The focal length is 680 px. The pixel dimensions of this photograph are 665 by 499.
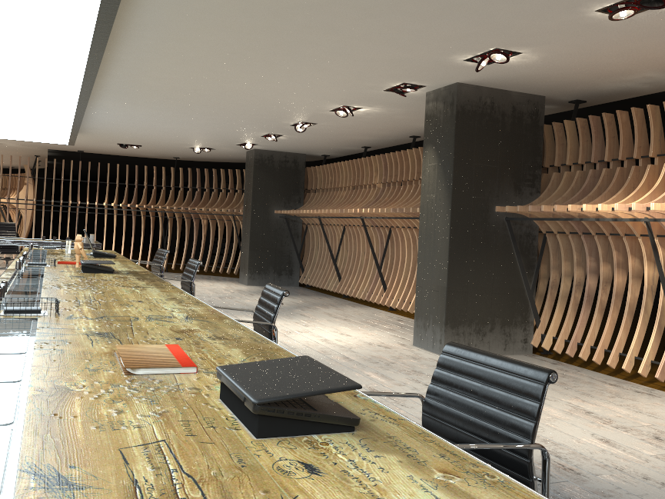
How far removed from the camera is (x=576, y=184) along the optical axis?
22.9ft

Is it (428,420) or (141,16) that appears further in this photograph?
(141,16)

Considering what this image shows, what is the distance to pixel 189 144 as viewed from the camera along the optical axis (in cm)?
1361

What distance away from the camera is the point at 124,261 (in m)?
7.53

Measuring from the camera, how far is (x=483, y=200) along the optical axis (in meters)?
7.01

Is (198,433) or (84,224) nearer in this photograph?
(198,433)

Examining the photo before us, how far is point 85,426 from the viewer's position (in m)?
1.53

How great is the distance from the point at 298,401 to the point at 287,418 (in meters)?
0.12

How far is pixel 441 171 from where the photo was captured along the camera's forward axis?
705cm

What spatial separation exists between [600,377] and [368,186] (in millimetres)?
6412

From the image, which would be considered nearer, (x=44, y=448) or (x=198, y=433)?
(x=44, y=448)

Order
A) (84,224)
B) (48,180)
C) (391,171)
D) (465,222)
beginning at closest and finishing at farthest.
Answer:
(465,222), (391,171), (48,180), (84,224)

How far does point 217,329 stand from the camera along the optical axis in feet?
9.86

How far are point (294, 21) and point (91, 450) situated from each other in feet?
14.1

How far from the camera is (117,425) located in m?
1.54

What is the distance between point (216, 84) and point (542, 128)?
363 cm

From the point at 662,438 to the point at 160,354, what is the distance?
3.49 metres

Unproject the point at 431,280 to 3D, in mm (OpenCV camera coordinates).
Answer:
(1043, 322, 7167)

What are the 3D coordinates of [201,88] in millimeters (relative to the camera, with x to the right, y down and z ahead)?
(-1524, -1875, 7912)

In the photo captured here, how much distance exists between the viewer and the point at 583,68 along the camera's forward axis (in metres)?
6.02

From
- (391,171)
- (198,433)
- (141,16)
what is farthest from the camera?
(391,171)

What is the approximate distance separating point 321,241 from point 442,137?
6966 mm

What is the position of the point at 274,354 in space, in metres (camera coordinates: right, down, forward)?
(-0.21, 0.38, 2.49)
